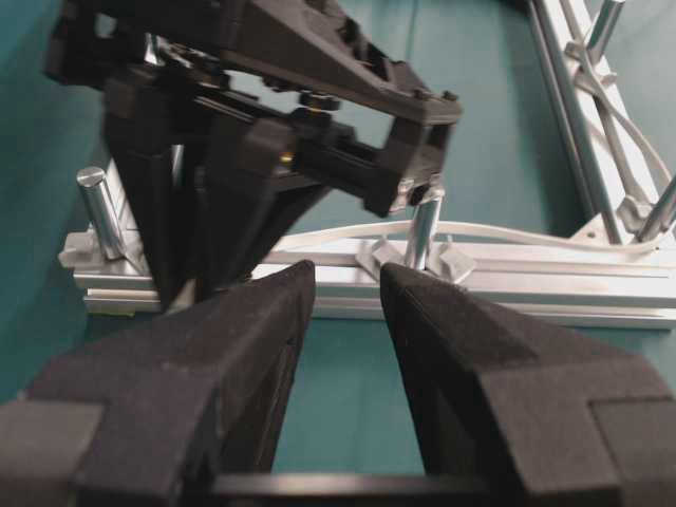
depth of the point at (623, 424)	7 cm
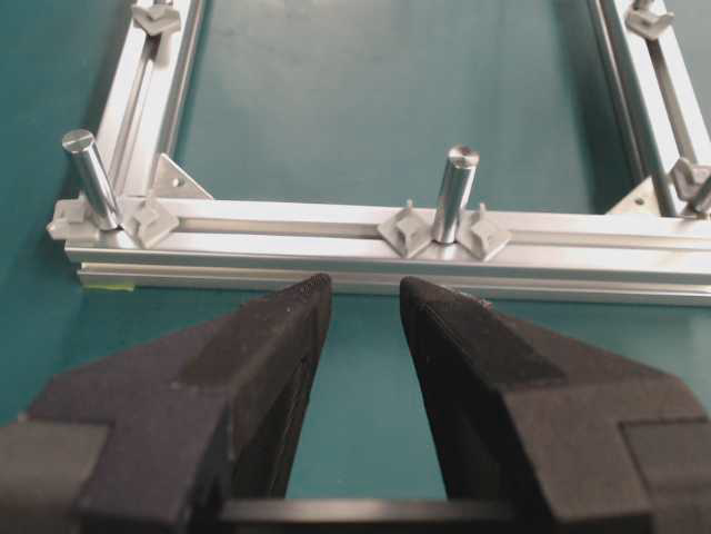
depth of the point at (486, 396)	8 cm
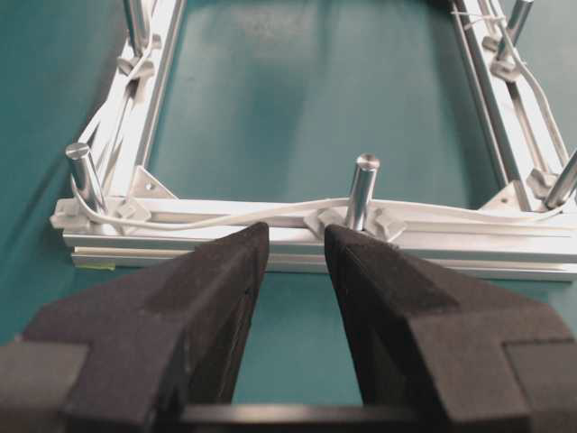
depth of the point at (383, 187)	39 cm
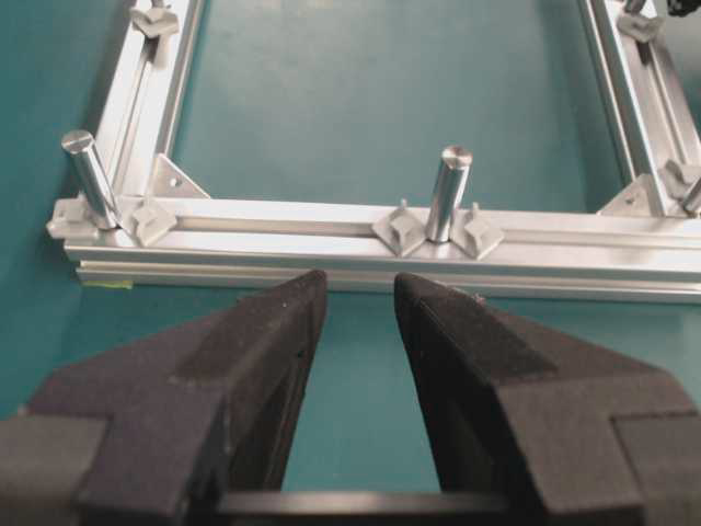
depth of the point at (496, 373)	8 cm
